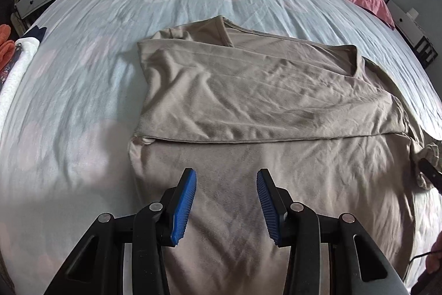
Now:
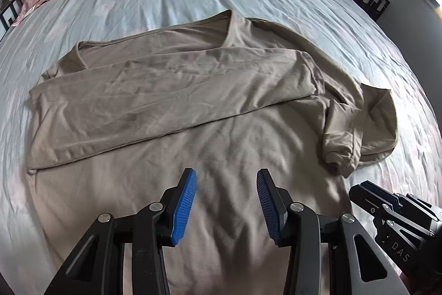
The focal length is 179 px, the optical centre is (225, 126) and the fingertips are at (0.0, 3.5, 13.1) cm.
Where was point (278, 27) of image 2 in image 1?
[381, 71]
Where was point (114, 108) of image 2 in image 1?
[280, 100]
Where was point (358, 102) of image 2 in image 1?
[421, 144]
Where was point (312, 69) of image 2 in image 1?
[402, 112]
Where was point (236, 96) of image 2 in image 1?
[369, 121]
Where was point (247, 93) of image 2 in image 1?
[374, 120]
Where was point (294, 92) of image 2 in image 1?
[396, 127]
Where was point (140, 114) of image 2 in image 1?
[317, 115]
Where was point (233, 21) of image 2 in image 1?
[358, 57]
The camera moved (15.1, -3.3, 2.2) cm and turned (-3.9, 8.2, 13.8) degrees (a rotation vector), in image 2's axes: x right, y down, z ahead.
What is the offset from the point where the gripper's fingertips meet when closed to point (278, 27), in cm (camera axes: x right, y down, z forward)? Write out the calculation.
In image 1: (381, 71)
Lens distortion: too large to triangulate
Estimated depth ≈ 24.5 cm
Right of the camera ≈ 8.4 cm
Down from the camera ≈ -15.6 cm
Offset = (right, down, depth) - fingertips = (8.4, -15.6, 24.5) - (0.0, 3.5, 13.1) = (8.4, -19.1, 11.4) cm
Would the fingertips close on that exact spot? no
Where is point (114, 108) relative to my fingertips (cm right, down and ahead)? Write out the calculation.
In image 1: (280, 100)
Lens distortion: too large to triangulate
Estimated depth ≈ 17.6 cm
Right of the camera ≈ -12.8 cm
Down from the camera ≈ -2.1 cm
Offset = (right, down, depth) - fingertips = (-12.8, -2.1, 17.6) - (0.0, 3.5, 13.1) = (-12.8, -5.6, 4.5) cm
Would the fingertips close on that exact spot? no
